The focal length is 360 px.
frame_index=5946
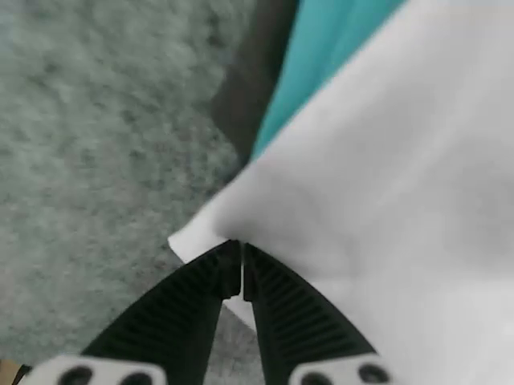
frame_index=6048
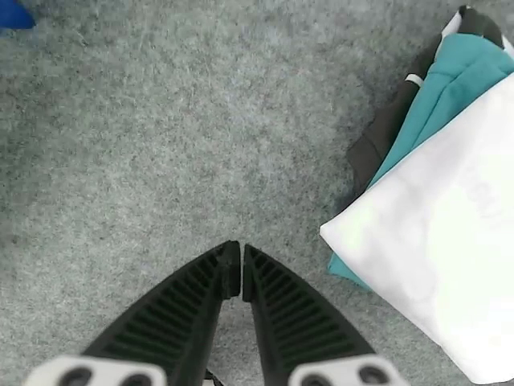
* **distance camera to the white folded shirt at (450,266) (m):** 0.220
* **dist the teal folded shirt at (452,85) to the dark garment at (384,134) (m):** 0.046
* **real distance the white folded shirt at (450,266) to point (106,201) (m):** 0.227
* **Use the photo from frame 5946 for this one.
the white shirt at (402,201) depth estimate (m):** 0.138
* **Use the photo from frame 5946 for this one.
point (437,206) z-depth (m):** 0.139
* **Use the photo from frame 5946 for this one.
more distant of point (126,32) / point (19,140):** point (19,140)
